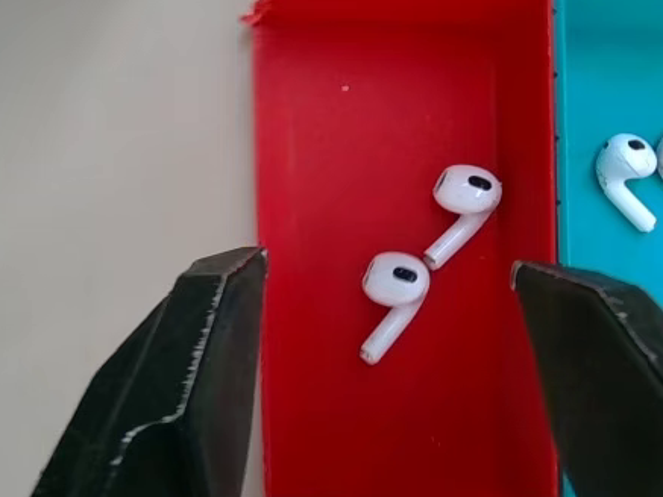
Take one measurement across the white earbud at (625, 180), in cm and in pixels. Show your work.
Real span ~ 2.6 cm
Edges: (625, 134), (625, 215)
Apparent span = 215 - 134 = 81 px
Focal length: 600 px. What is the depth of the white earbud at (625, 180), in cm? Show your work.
Distance from the camera = focal length * real span / apparent span = 600 * 2.6 / 81 = 19.3 cm
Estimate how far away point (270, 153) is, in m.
0.172
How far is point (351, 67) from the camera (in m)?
0.177
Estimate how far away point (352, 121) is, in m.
0.177
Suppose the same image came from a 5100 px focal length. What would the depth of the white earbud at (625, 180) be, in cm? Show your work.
Distance from the camera = focal length * real span / apparent span = 5100 * 2.6 / 81 = 163.7 cm
